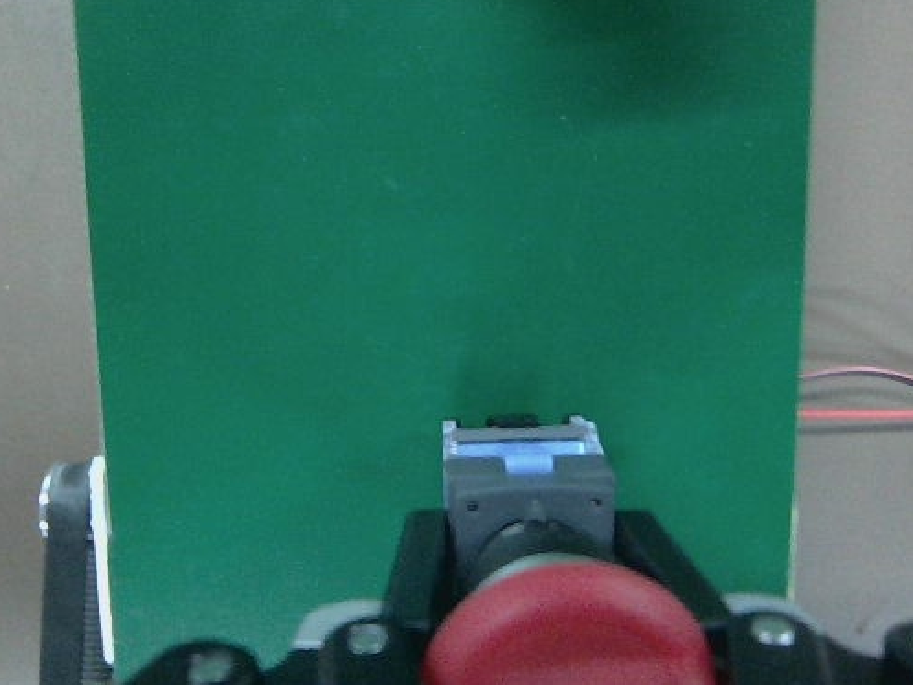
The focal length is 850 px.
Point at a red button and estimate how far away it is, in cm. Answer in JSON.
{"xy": [564, 627], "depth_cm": 11.9}
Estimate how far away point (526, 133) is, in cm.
17.4
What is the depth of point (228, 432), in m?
0.179
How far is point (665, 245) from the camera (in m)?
0.177
